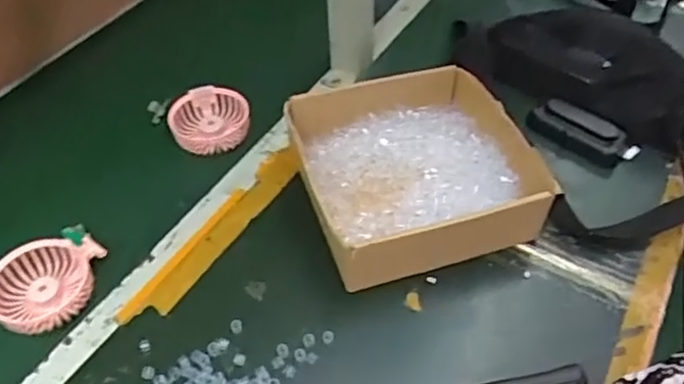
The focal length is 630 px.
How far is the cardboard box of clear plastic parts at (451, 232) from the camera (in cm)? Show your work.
Endpoints: (318, 223), (541, 156)
Physical size ≈ 23.8 cm
Size in the image = sqrt((541 - 318)^2 + (223 - 156)^2) = 233 px
Depth = focal length * physical size / size in the image = 630 * 23.8 / 233 = 64.4 cm
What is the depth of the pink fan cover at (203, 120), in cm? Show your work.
Endpoints: (166, 120), (250, 120)
Physical size ≈ 10.1 cm
Size in the image = 250 - 166 = 84 px
Depth = focal length * physical size / size in the image = 630 * 10.1 / 84 = 75.8 cm
